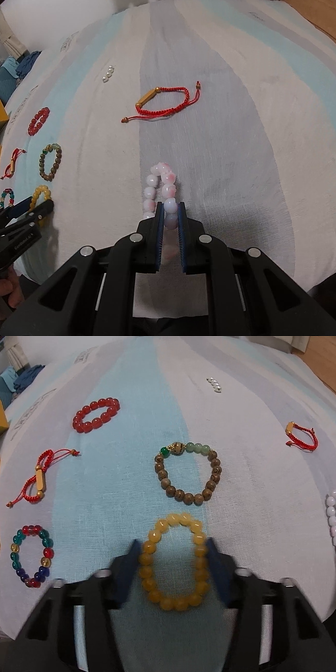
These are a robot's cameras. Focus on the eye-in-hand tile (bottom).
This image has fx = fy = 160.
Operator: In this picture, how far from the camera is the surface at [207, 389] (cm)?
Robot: Approximately 20.2 cm.
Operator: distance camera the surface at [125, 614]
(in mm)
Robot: About 93 mm.
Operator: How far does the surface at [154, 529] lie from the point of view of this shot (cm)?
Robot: It's about 11.7 cm away.
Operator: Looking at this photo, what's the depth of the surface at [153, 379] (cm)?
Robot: Its depth is about 22.9 cm.
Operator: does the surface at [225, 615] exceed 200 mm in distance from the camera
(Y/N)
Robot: N
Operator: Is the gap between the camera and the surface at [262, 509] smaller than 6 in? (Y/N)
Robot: Y
